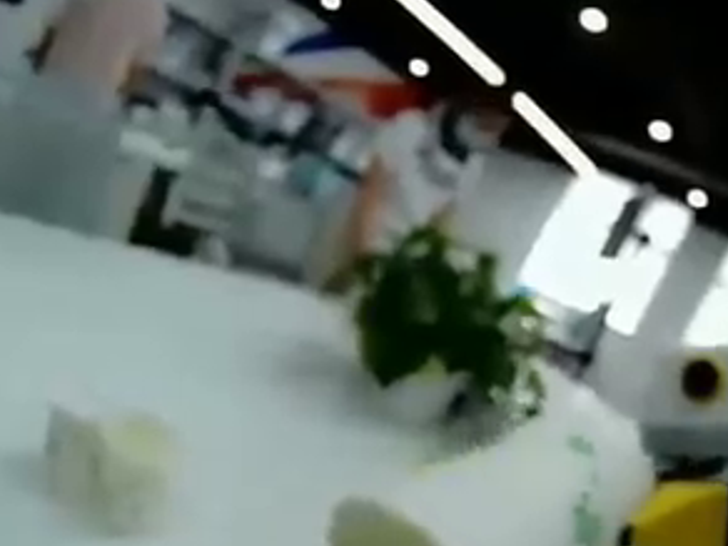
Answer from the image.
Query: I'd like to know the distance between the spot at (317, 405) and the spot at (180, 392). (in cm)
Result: About 23.4 cm, straight-line.
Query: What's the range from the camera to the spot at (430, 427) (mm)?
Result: Roughly 896 mm from the viewpoint.
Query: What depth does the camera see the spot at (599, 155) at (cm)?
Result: Roughly 520.7 cm from the viewpoint.
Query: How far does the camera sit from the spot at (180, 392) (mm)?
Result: The depth is 652 mm.
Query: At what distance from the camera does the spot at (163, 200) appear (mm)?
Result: Approximately 2800 mm.
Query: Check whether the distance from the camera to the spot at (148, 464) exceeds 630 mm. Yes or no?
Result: no
